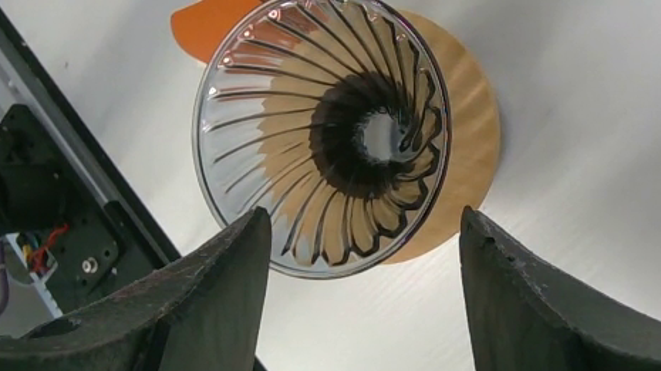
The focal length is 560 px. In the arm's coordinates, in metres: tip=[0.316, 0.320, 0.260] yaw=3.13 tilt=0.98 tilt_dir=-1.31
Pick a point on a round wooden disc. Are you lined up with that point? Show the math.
Round wooden disc: pixel (472, 155)
Spot straight below the gripper: (425, 210)
Error right in the image: about 0.009 m
Error up in the image: about 0.021 m
Image right, in the arm's axes = (cos(yaw), sin(yaw)) = (cos(3.13), sin(3.13)) = (-1.000, 0.012)
Image up, in the arm's axes = (-sin(yaw), cos(yaw)) = (-0.012, -1.000)
Move = error right * image right + error up * image up = 0.009 * (-1.000, 0.012) + 0.021 * (-0.012, -1.000) = (-0.009, -0.021) m
New position = tip + move = (0.316, 0.320) + (-0.009, -0.021) = (0.307, 0.299) m
Length of the move = sqrt((-0.009)^2 + (-0.021)^2) = 0.023 m
Lined up (within 0.02 m)? 0.023 >= 0.02, so no
